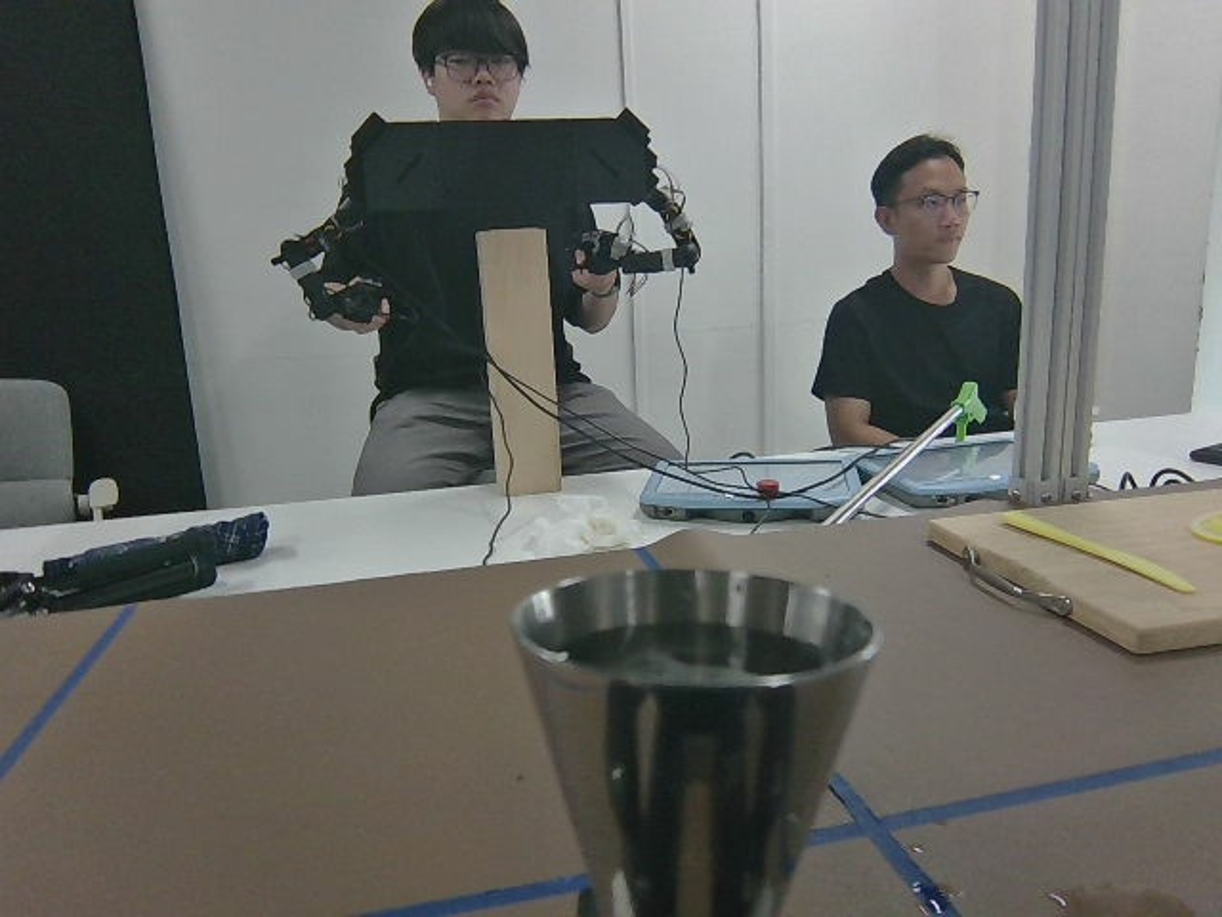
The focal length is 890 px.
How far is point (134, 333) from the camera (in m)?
2.23
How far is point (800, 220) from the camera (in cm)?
275.4
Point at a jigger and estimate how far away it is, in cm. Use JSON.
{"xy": [692, 734], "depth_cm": 13.1}
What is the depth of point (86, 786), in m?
0.45
